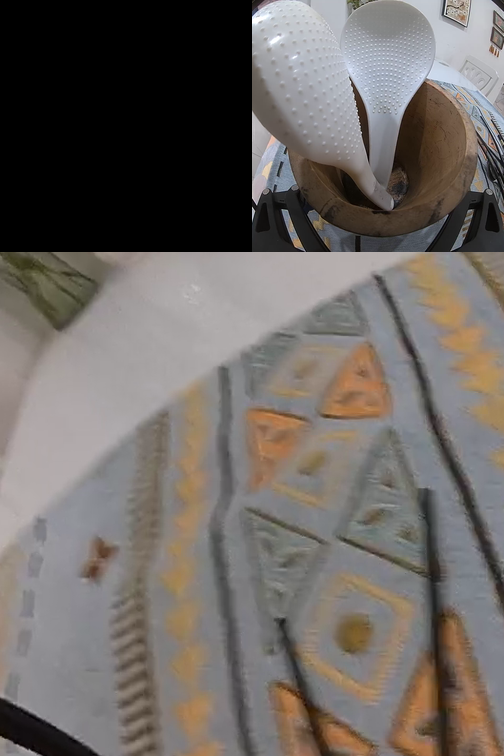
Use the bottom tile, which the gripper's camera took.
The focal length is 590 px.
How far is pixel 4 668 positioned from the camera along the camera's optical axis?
0.434 m

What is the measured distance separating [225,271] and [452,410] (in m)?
0.372

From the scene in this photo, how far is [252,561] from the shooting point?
285mm

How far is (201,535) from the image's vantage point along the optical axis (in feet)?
1.062

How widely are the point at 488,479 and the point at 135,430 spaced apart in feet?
1.020

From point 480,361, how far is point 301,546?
121 millimetres

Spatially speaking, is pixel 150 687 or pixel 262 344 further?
pixel 262 344

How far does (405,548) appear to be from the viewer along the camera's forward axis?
230mm

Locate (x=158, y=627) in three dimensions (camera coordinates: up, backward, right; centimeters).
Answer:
(-6.2, -31.0, -5.1)

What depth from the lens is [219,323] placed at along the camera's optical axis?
0.480 meters

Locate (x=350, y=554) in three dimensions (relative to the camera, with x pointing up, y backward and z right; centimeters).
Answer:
(-2.2, -24.7, 4.2)

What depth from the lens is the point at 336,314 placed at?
0.373 metres

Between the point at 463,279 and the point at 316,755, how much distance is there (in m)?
0.272

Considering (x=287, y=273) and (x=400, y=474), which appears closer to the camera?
(x=400, y=474)

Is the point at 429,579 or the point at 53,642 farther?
the point at 53,642

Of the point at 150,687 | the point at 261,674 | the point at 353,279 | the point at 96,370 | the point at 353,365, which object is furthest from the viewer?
the point at 96,370

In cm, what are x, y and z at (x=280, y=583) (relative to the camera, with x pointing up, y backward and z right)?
(-3.6, -26.6, 1.3)

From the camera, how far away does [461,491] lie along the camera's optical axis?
0.227 meters

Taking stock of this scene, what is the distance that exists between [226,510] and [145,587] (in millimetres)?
65

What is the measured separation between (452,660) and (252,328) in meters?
0.317

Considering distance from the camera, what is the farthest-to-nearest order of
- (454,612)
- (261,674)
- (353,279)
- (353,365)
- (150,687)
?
(353,279)
(353,365)
(150,687)
(261,674)
(454,612)

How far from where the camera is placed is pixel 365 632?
22.3cm

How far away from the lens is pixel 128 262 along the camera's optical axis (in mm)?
787
